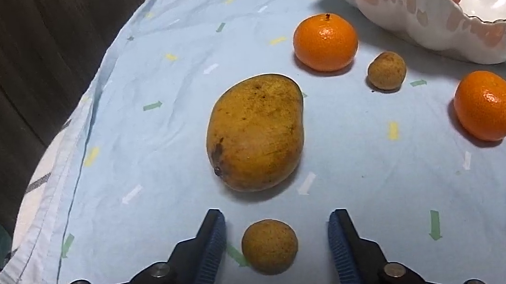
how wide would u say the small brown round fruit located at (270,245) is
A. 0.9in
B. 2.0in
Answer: A
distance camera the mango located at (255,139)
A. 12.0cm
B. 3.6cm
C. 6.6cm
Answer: A
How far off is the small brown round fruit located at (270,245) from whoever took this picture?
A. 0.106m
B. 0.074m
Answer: A
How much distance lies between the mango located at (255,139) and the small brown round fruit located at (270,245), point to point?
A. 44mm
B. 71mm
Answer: A
